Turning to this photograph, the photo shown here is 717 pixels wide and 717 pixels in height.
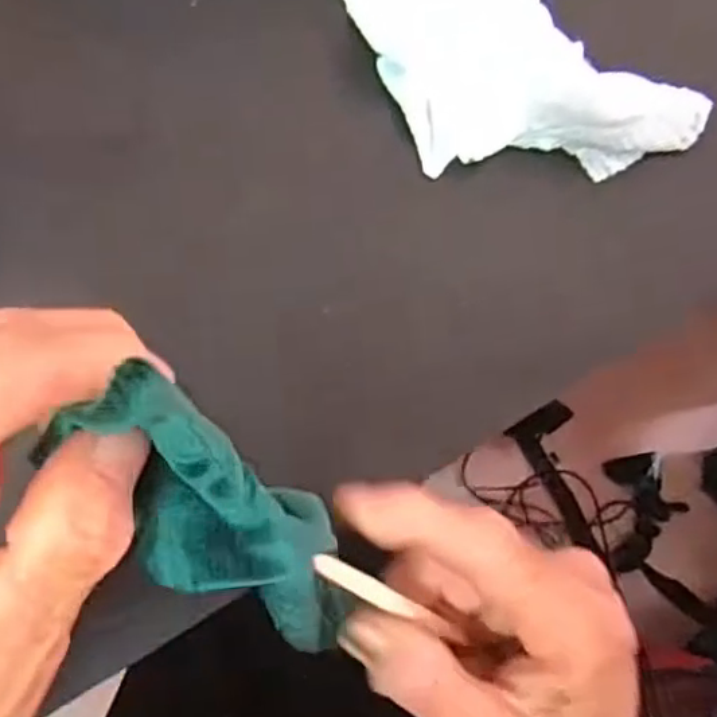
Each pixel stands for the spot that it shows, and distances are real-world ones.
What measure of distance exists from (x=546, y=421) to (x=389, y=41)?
2.650ft

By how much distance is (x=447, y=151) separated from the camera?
1.002ft

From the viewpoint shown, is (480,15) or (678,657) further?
(678,657)

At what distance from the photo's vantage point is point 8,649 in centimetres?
14.4

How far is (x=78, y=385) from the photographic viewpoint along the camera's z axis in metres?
0.151

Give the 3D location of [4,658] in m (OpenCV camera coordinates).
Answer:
(-0.063, 0.054, 0.143)

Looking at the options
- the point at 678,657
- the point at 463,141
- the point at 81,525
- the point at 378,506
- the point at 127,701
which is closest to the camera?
the point at 81,525

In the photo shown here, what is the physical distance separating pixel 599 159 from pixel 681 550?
3.511ft

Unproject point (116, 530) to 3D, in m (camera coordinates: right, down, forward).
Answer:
(-0.047, 0.033, 0.157)

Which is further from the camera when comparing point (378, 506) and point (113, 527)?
point (378, 506)

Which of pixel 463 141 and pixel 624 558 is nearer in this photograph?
pixel 463 141

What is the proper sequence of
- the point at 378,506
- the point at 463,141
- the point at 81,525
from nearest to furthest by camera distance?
the point at 81,525 < the point at 378,506 < the point at 463,141

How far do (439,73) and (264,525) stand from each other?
0.194 meters

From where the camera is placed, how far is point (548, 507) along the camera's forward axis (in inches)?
40.82

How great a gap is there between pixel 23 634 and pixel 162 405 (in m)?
0.048

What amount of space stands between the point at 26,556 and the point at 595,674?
16.4 centimetres

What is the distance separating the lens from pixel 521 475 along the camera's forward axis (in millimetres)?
1044

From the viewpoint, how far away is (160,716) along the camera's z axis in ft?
1.585

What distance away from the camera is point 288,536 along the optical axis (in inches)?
7.31

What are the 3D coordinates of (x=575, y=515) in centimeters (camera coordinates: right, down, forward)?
(26.7, 19.5, 103.7)

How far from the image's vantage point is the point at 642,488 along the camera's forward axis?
1.016 meters

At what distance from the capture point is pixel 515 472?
104.7 centimetres
